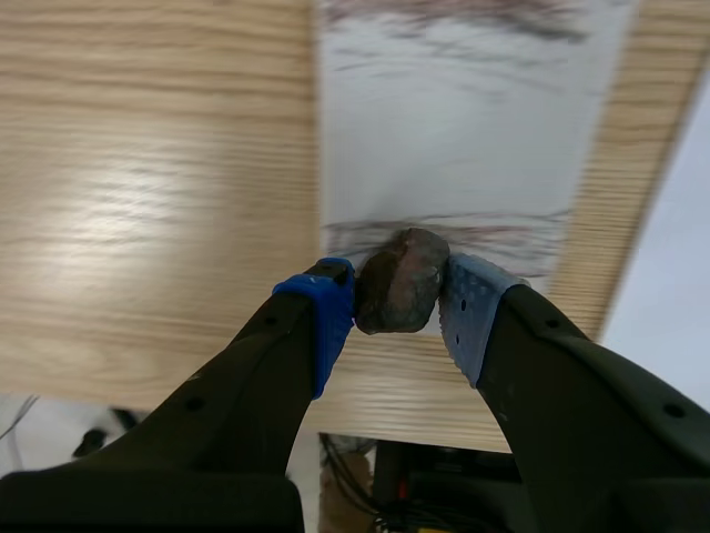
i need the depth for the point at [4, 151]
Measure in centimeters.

about 12.3 centimeters

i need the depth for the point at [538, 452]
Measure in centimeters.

about 10.0 centimeters

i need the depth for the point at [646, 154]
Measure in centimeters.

about 10.6 centimeters

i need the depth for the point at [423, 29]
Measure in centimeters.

about 8.8 centimeters

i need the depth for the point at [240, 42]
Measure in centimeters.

about 10.2 centimeters

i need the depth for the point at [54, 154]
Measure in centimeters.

about 12.2 centimeters

